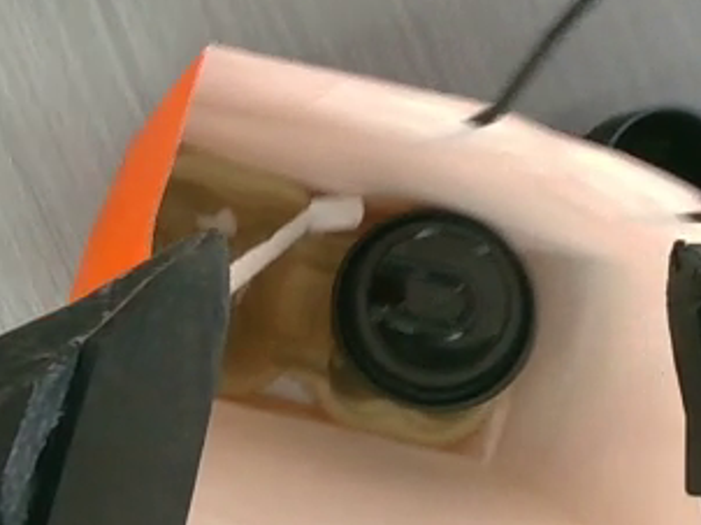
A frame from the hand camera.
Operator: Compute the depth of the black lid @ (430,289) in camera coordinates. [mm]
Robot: 381
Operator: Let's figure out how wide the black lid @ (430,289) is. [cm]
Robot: 8.4
